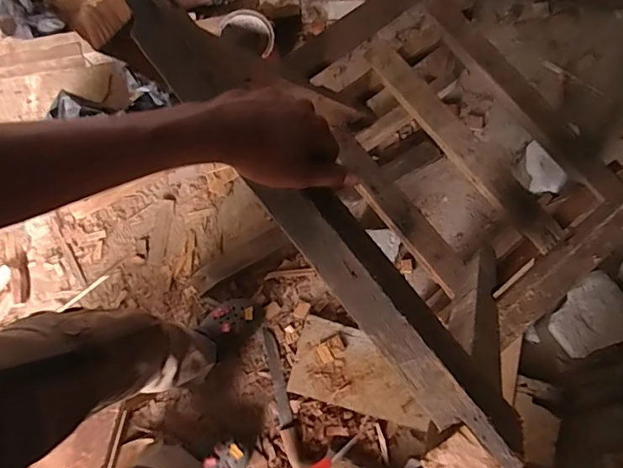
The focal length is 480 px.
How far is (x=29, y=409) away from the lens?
601 mm

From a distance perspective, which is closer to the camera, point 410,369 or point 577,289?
point 410,369

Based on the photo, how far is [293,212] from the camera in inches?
16.38

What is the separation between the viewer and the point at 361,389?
1.192 meters

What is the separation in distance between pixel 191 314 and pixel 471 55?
92.4 cm

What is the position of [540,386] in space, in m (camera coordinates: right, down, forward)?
(0.559, 0.372, 1.157)

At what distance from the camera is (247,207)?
1.335 metres

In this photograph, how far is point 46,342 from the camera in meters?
0.641

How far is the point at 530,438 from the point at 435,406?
0.904m

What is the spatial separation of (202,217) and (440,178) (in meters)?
0.656

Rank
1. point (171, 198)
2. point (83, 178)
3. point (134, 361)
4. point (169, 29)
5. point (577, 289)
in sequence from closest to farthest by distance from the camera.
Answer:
point (83, 178)
point (169, 29)
point (134, 361)
point (577, 289)
point (171, 198)

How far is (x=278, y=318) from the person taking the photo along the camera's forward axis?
1268 millimetres

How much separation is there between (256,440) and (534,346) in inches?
28.47

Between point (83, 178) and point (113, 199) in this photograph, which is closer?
point (83, 178)

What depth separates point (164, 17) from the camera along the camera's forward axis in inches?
17.99

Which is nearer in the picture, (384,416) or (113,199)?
(384,416)

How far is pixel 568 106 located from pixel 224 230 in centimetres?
102.9

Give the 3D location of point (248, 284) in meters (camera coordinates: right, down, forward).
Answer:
(-0.163, 0.133, 1.311)

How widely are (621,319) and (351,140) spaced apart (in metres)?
0.803

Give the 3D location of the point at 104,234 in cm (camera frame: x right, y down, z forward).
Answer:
(-54.4, -0.2, 134.2)

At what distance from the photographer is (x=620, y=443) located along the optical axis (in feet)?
3.733

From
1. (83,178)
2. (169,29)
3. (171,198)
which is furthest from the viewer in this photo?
(171,198)

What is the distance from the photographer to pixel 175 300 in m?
1.293
